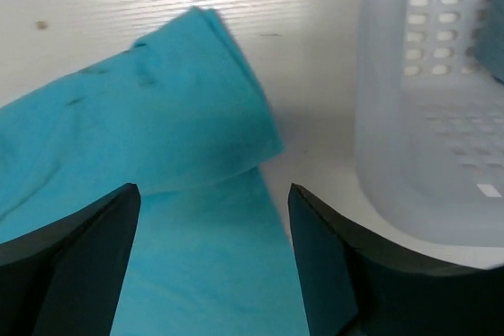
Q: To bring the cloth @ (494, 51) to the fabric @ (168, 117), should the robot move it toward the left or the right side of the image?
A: Left
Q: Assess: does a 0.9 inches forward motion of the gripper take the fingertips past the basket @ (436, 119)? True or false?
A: False
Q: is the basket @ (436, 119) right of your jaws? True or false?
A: True
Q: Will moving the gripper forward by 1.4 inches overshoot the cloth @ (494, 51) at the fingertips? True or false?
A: False
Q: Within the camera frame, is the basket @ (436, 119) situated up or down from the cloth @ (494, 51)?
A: Down
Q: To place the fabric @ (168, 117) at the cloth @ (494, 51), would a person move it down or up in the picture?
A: Up
